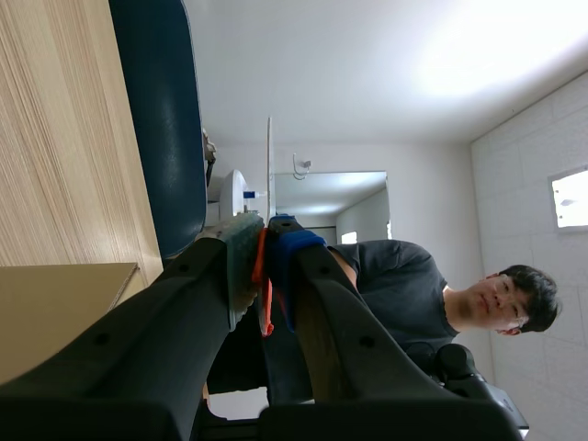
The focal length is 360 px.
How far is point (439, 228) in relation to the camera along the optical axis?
9.186ft

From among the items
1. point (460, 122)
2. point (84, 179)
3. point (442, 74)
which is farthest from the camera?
point (460, 122)

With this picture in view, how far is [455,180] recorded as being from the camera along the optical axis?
284.3 centimetres

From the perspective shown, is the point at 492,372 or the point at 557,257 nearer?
the point at 557,257

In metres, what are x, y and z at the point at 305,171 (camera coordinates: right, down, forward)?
(0.046, -0.364, 2.798)

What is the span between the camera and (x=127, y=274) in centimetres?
20.5

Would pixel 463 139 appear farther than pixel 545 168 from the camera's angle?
Yes

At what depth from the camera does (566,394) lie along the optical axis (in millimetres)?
2031

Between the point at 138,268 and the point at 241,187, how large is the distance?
7.734ft

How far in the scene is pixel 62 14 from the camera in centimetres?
32.1

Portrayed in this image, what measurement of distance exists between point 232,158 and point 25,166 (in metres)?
2.507

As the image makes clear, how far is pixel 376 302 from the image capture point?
3.648 feet

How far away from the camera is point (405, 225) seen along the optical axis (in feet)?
9.177

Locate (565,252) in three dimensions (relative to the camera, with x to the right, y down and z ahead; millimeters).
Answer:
(1505, 192, 2009)

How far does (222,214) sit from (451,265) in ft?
5.810

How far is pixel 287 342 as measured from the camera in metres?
1.073

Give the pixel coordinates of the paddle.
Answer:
(268,165)

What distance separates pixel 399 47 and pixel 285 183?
5.006ft
